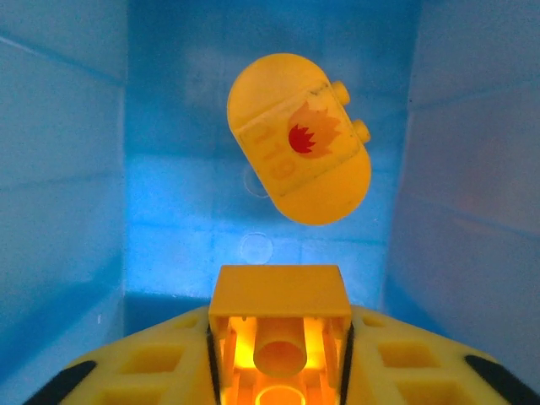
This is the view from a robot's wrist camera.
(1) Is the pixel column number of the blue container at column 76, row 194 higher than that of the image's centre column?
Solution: No.
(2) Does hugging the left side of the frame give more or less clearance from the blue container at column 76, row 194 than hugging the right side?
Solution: Less.
